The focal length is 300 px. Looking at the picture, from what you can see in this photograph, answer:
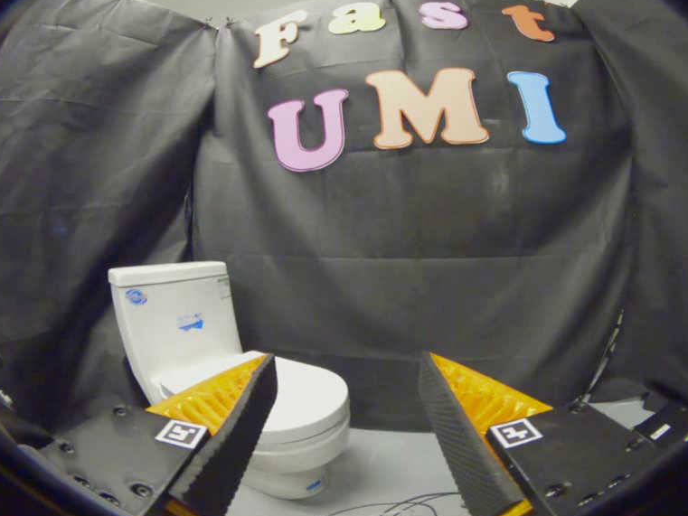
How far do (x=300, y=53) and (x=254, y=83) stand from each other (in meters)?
0.22

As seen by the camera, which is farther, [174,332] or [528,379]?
[528,379]

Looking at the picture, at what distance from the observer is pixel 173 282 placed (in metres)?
0.68

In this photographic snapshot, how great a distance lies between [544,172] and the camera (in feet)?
2.25

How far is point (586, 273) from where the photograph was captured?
0.69 m

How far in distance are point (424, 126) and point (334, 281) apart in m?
0.60

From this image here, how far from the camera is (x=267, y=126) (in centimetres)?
91.5

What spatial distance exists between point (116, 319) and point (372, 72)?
3.994 ft

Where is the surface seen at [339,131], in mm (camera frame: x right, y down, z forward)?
(-17, -443, 831)

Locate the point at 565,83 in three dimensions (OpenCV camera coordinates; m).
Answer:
(0.722, -0.649, 0.587)

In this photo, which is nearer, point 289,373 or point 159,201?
point 289,373

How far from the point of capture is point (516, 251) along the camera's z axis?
760 mm

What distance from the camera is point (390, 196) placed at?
83.1 cm

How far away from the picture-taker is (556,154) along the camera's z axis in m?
0.66

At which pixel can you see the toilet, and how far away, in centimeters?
(303, 399), 53.0 centimeters

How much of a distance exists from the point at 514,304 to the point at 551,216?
1.058ft

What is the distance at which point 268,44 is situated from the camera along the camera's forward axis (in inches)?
32.67

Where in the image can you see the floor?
(387, 467)

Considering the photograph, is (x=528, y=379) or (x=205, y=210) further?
(x=205, y=210)

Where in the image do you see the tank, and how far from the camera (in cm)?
(177, 314), 68.5 cm
